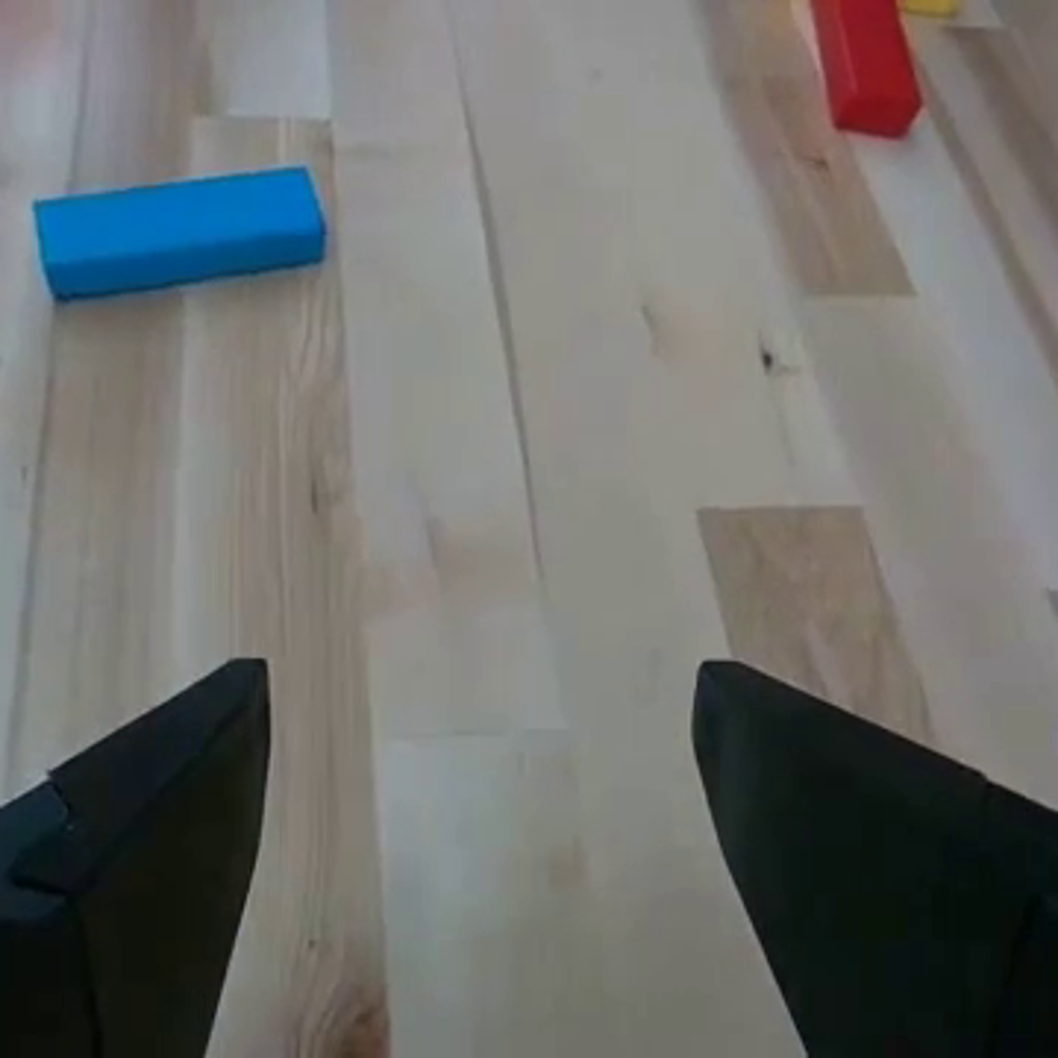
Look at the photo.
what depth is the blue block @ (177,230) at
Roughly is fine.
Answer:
25cm
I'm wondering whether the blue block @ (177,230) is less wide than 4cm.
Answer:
yes
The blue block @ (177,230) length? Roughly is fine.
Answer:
8cm
